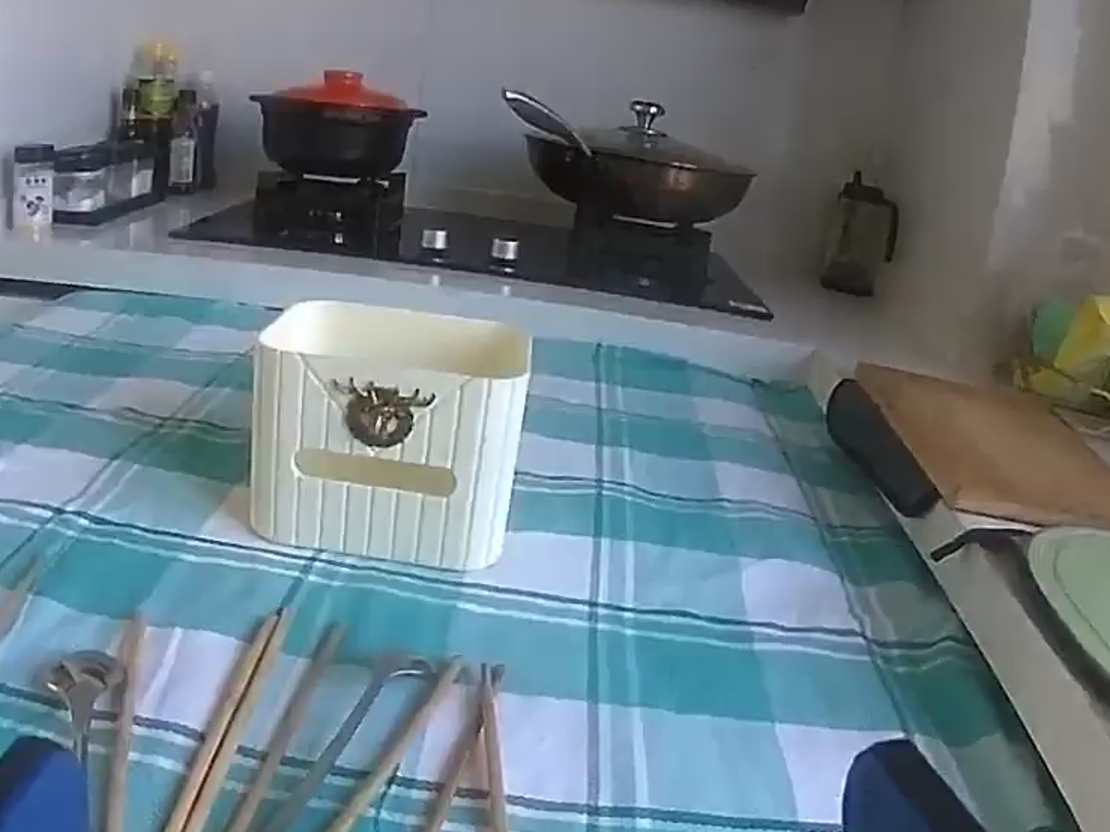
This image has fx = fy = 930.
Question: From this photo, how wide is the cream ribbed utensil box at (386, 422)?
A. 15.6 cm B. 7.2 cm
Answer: A.

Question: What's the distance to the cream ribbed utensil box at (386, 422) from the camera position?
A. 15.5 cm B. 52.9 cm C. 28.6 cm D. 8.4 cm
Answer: B.

